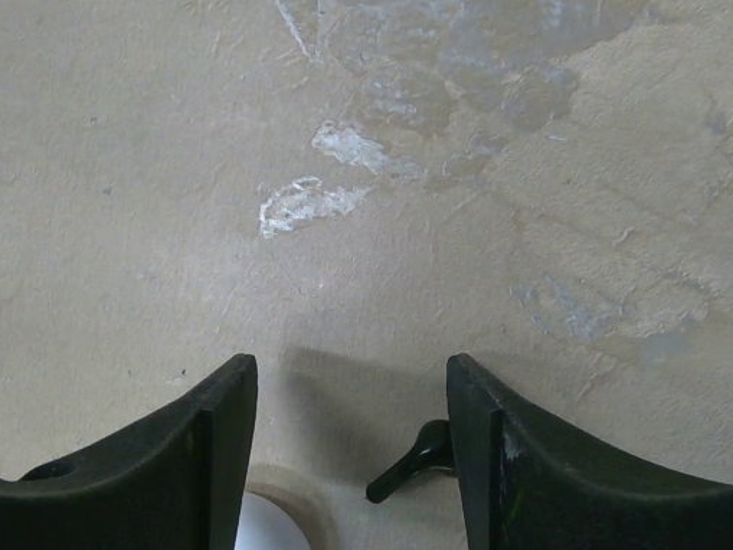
[request] Am I right that point (388, 130) is closer to the camera than point (101, 470), or not?
(1) Yes
(2) No
[reply] 2
[request] What is the depth value of point (707, 166)?
(1) 8.4 centimetres
(2) 3.0 centimetres
(3) 5.0 centimetres
(4) 14.1 centimetres
[reply] 4
[request] Find the depth of point (314, 323).
(1) 16.1 centimetres
(2) 28.9 centimetres
(3) 92.4 centimetres
(4) 51.6 centimetres
[reply] 1
[request] What's the 3D distance point (388, 130) to point (707, 166)?
(1) 38.8 centimetres
(2) 17.7 centimetres
(3) 3.7 centimetres
(4) 8.1 centimetres
[reply] 4
